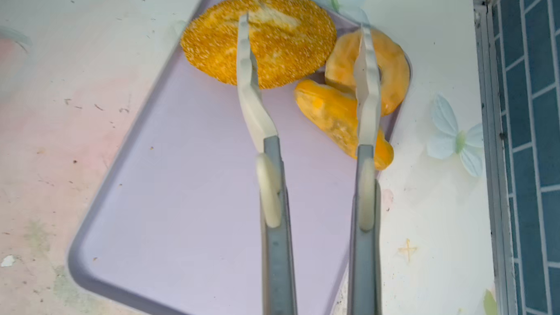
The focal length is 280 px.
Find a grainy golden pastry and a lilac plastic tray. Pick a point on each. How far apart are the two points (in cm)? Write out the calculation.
Grainy golden pastry: pixel (291, 28), depth ≈ 28.9 cm
Lilac plastic tray: pixel (165, 248), depth ≈ 29.2 cm
Offset across the image ≈ 25.3 cm
Depth offset = 29.2 - 28.9 = 0.3 cm
Total distance = √(offset across the image² + depth offset²) = √(25.3² + 0.3²) = 25.3 cm
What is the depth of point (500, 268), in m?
0.40
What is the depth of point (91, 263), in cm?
27.9
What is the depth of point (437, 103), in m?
0.38
